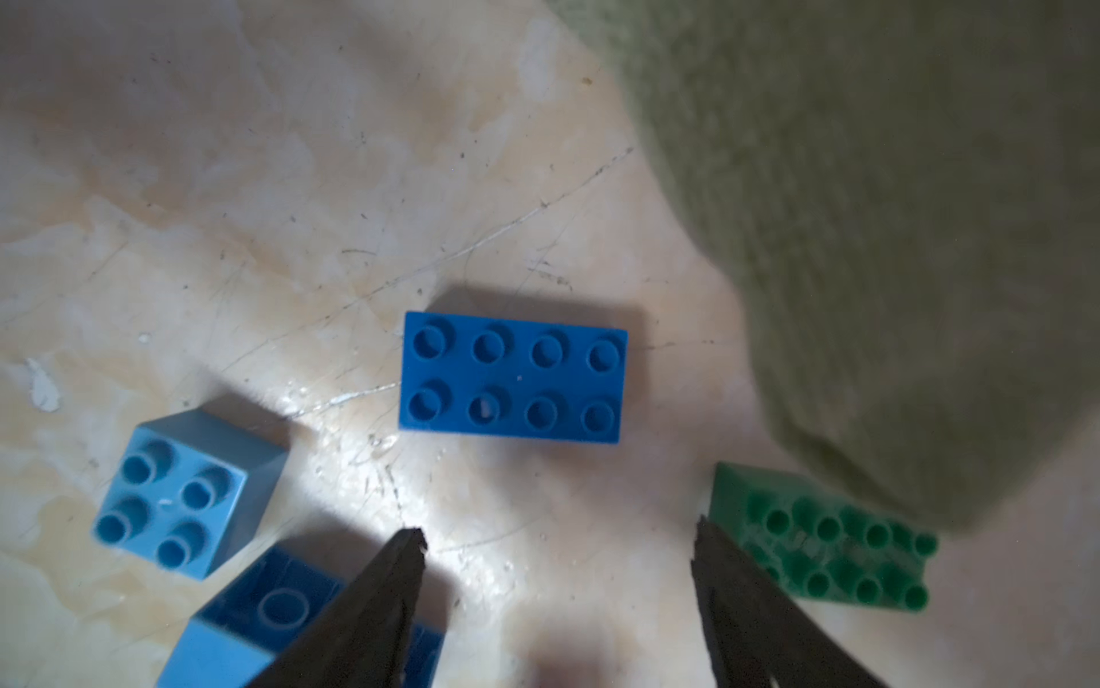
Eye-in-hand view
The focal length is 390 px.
The length of the long dark blue brick located at (511,379) is about 6.5cm.
Measured from the camera, the green brick located at (821,536) is 11.9cm away.
Relative to the camera, the long dark blue brick located at (511,379) sits at a depth of 11.2cm.
